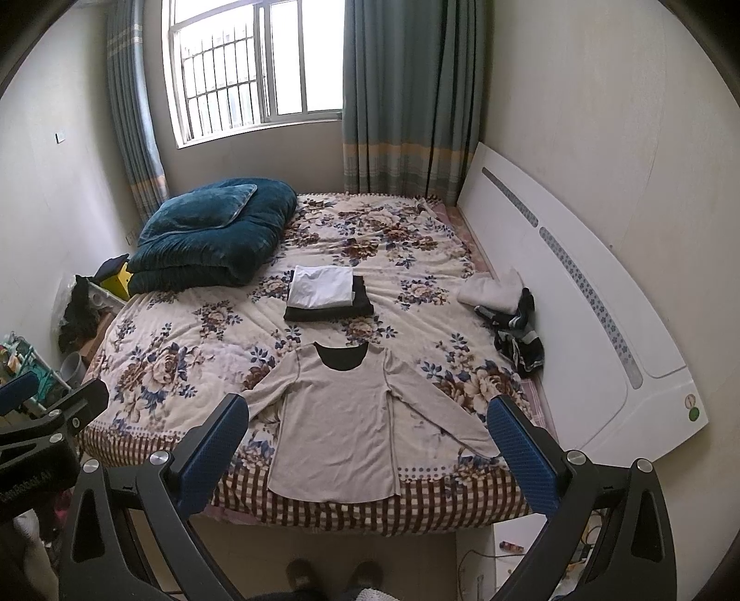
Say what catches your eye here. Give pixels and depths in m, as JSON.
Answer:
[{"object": "white headboard", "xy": [578, 287], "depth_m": 0.730}]

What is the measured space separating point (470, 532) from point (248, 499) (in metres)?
0.82

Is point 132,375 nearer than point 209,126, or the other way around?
point 132,375

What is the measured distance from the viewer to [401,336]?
1.02m

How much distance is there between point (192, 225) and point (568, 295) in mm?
1664

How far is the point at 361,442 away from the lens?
2.447ft

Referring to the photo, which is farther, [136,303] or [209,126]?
[209,126]

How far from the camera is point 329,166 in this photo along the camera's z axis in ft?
6.20

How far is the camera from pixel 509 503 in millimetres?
594

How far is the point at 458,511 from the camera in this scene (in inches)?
23.55

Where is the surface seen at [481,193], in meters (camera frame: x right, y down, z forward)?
(0.703, -0.751, 1.513)

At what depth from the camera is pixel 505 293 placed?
1.05m

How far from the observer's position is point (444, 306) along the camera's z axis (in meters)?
1.12

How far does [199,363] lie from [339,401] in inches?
21.57

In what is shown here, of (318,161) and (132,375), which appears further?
(318,161)

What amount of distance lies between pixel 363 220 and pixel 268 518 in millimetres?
1528

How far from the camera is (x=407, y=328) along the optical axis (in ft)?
3.43

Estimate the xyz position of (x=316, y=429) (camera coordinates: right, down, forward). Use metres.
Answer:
(-0.149, 0.334, 0.770)
